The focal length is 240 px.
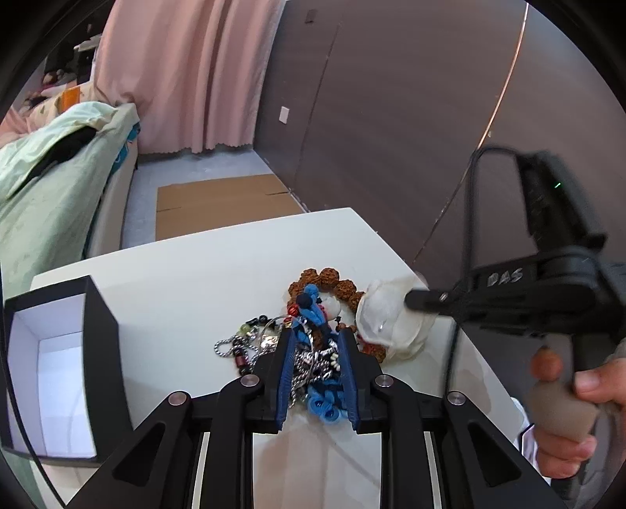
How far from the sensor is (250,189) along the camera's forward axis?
1147mm

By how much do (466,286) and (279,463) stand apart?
157 millimetres

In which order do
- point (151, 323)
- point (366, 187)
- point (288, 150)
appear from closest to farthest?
point (151, 323)
point (366, 187)
point (288, 150)

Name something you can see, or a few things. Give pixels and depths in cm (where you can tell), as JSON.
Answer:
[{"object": "white table", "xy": [204, 282], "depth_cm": 19.7}, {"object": "brown bead bracelet", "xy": [333, 280]}, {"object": "dark wall", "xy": [391, 118], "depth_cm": 58.8}]

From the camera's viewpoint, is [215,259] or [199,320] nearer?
[199,320]

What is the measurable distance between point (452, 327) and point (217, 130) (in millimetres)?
1596

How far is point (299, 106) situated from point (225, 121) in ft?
1.886

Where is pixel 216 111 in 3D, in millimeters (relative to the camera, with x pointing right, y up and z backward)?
(-591, 974, -1128)

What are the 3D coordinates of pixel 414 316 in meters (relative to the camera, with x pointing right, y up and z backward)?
(0.080, -0.035, -0.179)

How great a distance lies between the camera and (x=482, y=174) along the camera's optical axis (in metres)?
0.422

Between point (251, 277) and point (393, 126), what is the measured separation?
2.130 ft

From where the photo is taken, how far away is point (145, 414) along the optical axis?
11.0 cm

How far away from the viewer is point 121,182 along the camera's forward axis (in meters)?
0.662

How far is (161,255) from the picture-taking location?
0.204m

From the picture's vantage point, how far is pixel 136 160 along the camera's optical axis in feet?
3.423

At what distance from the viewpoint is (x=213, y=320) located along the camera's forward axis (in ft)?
0.578

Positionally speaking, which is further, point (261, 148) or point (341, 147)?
point (261, 148)

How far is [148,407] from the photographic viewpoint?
0.375ft
